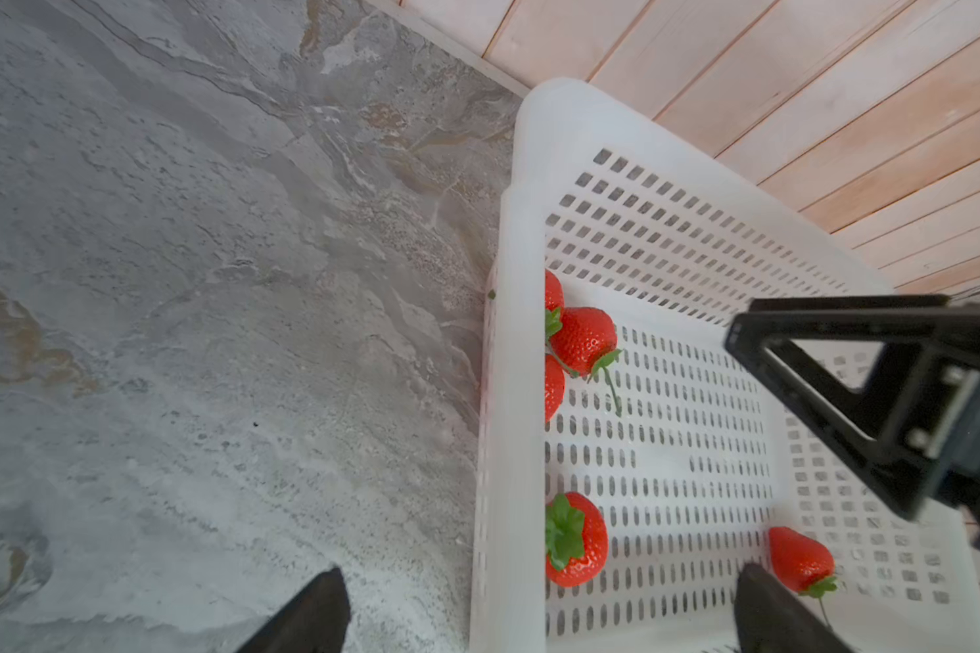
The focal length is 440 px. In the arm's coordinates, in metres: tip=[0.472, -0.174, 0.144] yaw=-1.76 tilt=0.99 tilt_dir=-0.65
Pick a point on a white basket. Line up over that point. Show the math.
White basket: pixel (666, 242)
Going straight down, the gripper lands at: (490, 575)
Gap right in the picture ~ 0.127 m
Gap up in the picture ~ 0.154 m
Picture right, in the arm's axes = (cos(yaw), sin(yaw)) = (cos(-1.76), sin(-1.76)) = (-0.188, -0.982)
Picture up, in the arm's axes = (-sin(yaw), cos(yaw)) = (0.982, -0.188)
Move = gap right * picture right + gap up * picture up = 0.127 * (-0.188, -0.982) + 0.154 * (0.982, -0.188) = (0.127, -0.154) m
Target = tip + move = (0.472, -0.174) + (0.127, -0.154) = (0.599, -0.328) m
Length of the move = sqrt(0.127**2 + (-0.154)**2) = 0.200 m
Lined up already (within 0.02 m)? 0.200 >= 0.02, so no
